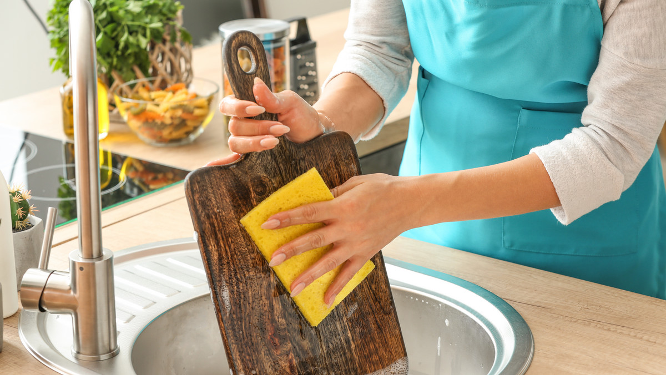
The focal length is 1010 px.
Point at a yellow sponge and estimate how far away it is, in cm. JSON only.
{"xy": [306, 259], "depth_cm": 108.0}
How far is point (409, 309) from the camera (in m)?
1.206
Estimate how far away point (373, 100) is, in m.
1.337
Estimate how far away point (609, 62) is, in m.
1.147
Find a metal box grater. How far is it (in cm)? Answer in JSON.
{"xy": [303, 62], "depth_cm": 177.6}
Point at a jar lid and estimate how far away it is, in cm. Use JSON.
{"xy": [256, 28], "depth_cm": 166.0}
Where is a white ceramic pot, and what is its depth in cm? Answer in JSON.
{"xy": [28, 248], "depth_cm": 113.7}
